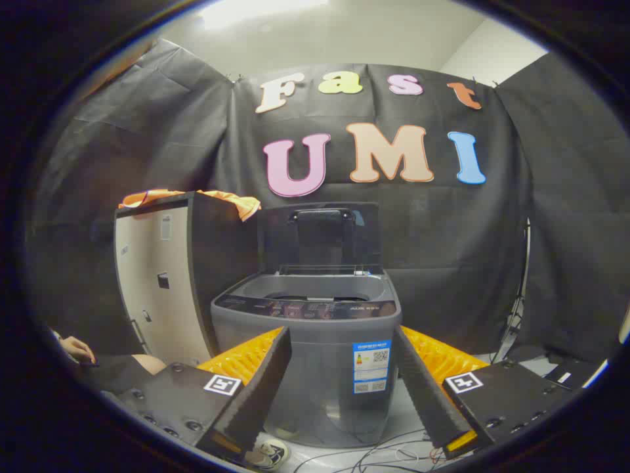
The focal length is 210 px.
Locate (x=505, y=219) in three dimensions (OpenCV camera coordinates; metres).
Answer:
(0.896, -0.111, 0.724)

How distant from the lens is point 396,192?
84.1 cm

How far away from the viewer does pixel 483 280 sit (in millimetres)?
759

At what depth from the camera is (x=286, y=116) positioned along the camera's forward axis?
3.157 ft

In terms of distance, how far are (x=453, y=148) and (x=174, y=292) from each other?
4.078 ft

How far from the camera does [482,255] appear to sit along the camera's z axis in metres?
0.759

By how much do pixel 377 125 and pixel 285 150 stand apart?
1.496ft

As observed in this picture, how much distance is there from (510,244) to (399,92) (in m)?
1.075

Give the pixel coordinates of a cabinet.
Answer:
(161, 282)

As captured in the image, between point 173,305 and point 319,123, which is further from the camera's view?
point 319,123

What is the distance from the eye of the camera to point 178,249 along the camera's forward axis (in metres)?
0.459

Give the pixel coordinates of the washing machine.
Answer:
[308,341]

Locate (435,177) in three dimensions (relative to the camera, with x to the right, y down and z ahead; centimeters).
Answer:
(51.7, -30.6, 80.6)

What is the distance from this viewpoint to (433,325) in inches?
32.10

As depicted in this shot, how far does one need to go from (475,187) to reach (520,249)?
445 mm

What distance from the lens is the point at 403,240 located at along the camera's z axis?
83.9 centimetres

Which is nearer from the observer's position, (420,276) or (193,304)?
(193,304)

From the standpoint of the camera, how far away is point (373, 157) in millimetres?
850
